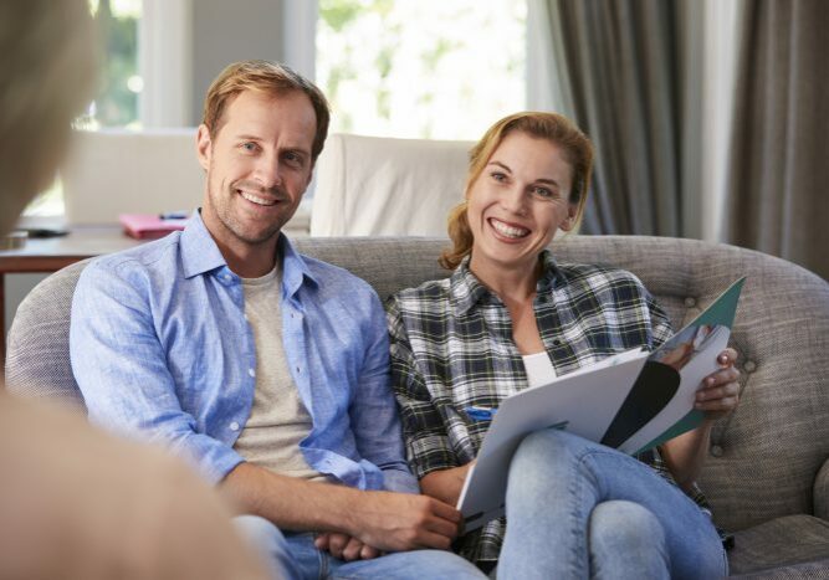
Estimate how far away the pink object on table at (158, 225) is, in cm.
336.1
